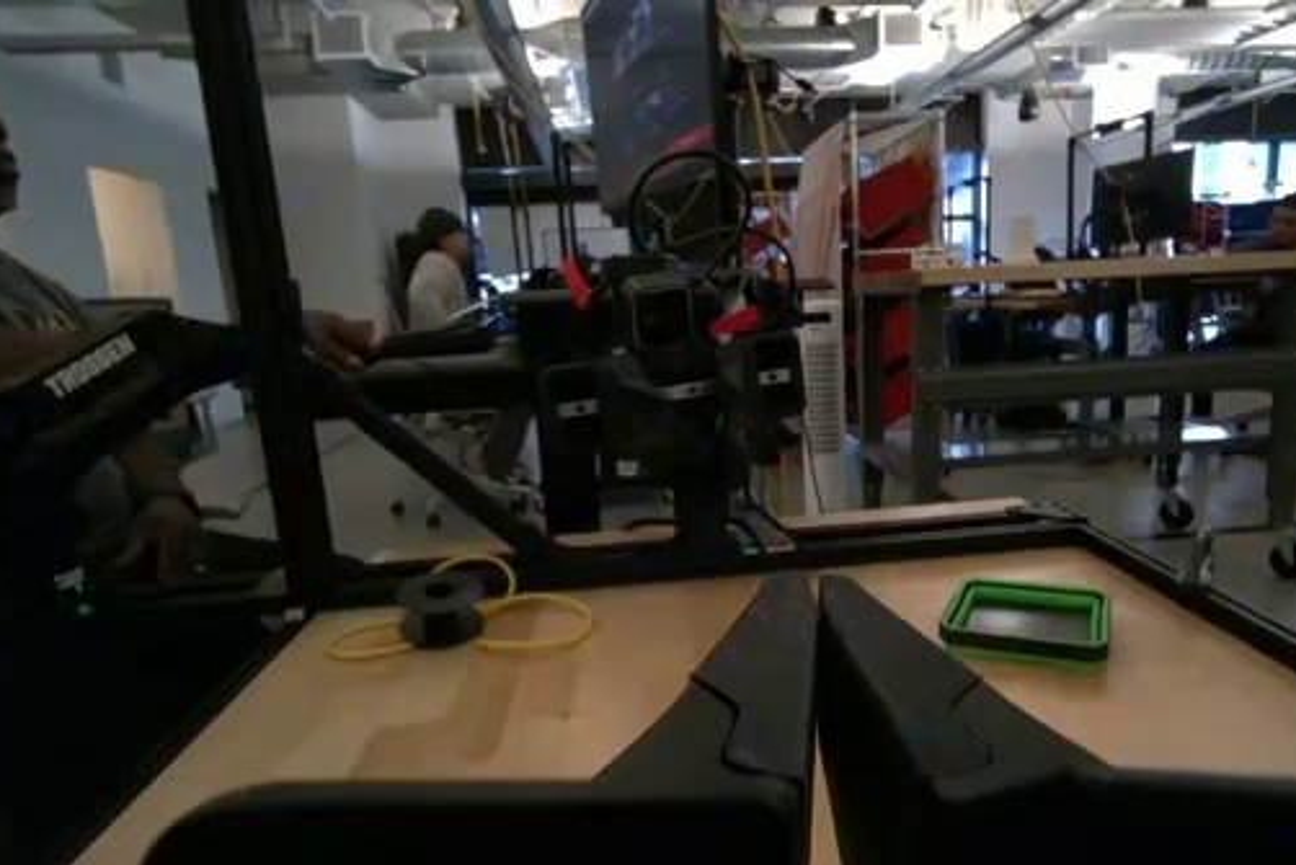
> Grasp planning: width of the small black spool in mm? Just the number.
54
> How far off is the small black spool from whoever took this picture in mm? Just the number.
655
